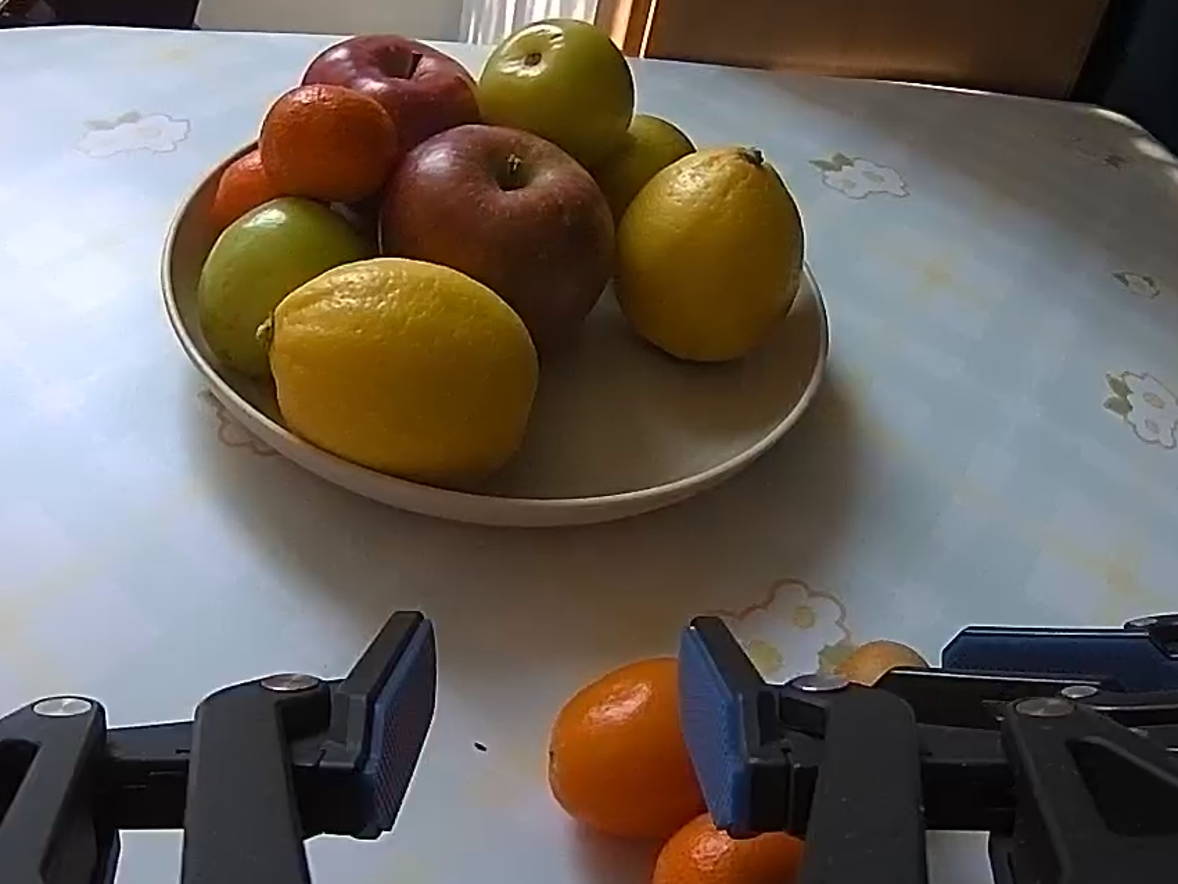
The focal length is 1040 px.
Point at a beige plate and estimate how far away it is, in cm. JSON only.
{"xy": [629, 427], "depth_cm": 29.0}
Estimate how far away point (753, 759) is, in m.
0.102
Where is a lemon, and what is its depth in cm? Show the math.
Location: (406, 372)
Opposite edges: (271, 333), (532, 399)
Apparent size = √((532 - 271)² + (399 - 333)²) = 269 px
Actual size ≈ 6.1 cm
Depth = focal length · actual size / apparent size = 1040 · 6.1 / 269 = 23.6 cm
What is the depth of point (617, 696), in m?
0.193
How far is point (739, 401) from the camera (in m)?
0.300
